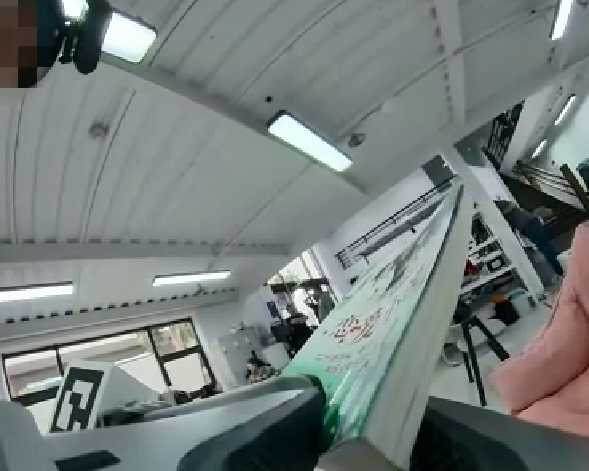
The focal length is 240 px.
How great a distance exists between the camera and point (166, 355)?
4.238 metres

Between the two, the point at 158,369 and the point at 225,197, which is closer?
the point at 225,197

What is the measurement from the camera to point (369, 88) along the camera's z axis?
7.418ft

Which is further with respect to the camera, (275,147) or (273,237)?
(273,237)

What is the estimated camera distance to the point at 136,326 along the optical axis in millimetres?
4180

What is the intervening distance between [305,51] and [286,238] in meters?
3.265

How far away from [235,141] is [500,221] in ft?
11.044

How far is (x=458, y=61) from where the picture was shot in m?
1.929

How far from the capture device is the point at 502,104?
2672 mm

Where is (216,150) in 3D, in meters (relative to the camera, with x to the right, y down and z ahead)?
(-0.746, -0.795, 2.300)

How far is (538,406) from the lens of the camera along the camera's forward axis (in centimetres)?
35.3

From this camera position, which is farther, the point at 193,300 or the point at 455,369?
the point at 193,300

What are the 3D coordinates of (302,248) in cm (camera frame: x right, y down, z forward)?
(14.8, 24.2, 468.3)

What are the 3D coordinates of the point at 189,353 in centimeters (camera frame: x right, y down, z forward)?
(-223.0, 228.3, 452.5)

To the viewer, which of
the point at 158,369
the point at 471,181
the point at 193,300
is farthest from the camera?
the point at 193,300

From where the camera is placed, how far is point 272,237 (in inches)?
170.36

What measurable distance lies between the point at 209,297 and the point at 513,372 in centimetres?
546.3

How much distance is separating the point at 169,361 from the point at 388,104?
17.532ft

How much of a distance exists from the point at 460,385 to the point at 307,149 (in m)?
2.578

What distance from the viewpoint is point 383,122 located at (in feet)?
9.149

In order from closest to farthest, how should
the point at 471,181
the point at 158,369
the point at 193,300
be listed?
the point at 471,181
the point at 158,369
the point at 193,300

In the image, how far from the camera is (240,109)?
79.29 inches

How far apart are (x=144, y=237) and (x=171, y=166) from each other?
108.6 cm
